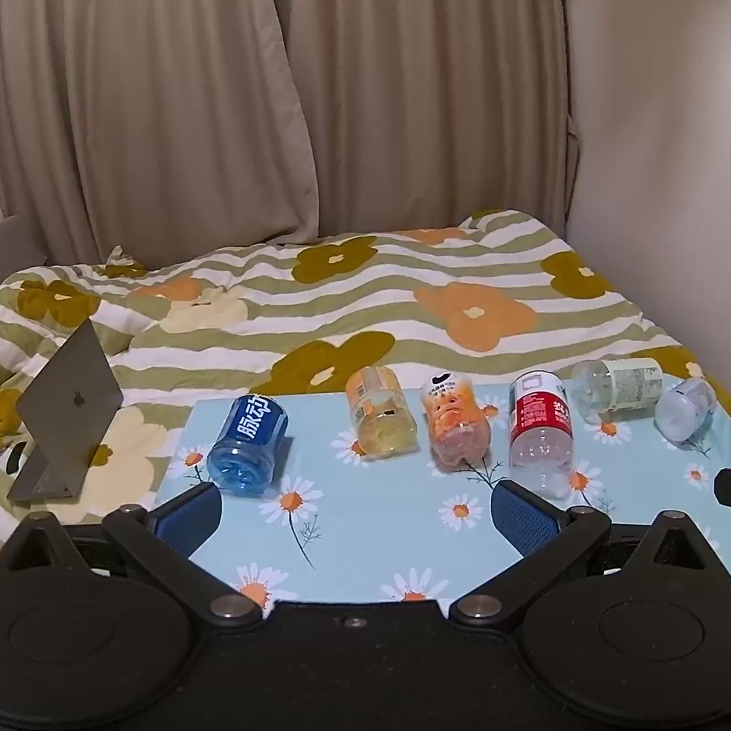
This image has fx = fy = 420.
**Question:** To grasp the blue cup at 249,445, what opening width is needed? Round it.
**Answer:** The blue cup at 249,445 is approximately 6 cm in width.

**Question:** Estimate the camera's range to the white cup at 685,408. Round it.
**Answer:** The depth of the white cup at 685,408 is 37 cm.

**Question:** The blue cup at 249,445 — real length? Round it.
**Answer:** The length of the blue cup at 249,445 is about 10 cm.

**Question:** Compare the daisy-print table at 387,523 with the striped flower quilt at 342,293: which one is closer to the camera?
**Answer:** Between the daisy-print table at 387,523 and the striped flower quilt at 342,293, the one that comes first in depth is the daisy-print table.

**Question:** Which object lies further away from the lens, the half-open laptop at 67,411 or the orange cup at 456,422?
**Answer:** Given the half-open laptop at 67,411 and the orange cup at 456,422, the farther one from the lens is the half-open laptop.

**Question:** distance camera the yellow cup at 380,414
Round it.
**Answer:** The distance from the camera to the yellow cup at 380,414 is 40 cm.

